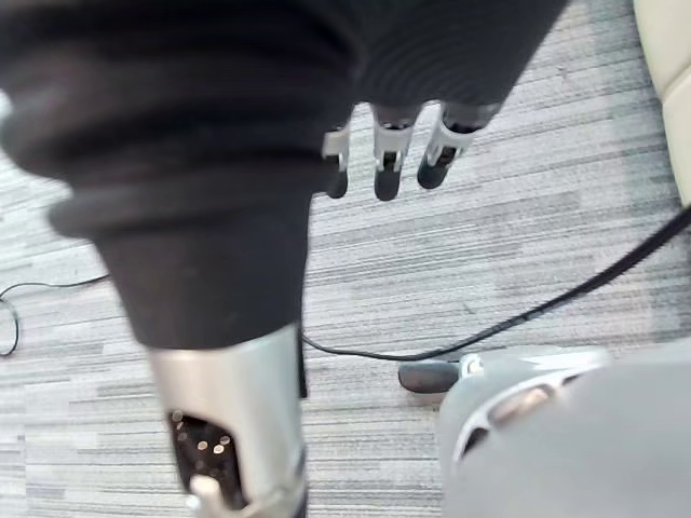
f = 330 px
Query: The surface at x=414, y=59 vs the surface at x=529, y=251, which is nearer the lens?
Result: surface at x=414, y=59
Query: How far does the surface at x=512, y=299 sit from the surface at x=452, y=189? Give it in inches.
Result: 8.8
Query: How far is the surface at x=381, y=186 from me, looking through this camera? Give it in inches.
Result: 8.2
Query: in the picture how much farther away the surface at x=87, y=286 is than the surface at x=452, y=189
Give it in inches.
Result: 7.8
Query: Work out how far the surface at x=646, y=152 is from the camera's viewpoint. Give it in inches.
Result: 21.5
Query: In this picture, how far from the camera is the surface at x=512, y=299? Give it in inches.
Result: 22.2
